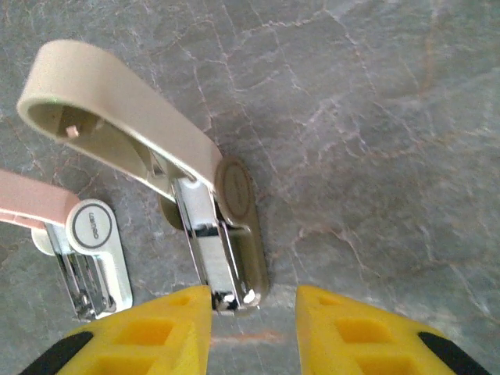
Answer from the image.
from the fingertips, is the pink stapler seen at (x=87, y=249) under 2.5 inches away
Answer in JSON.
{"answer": false}
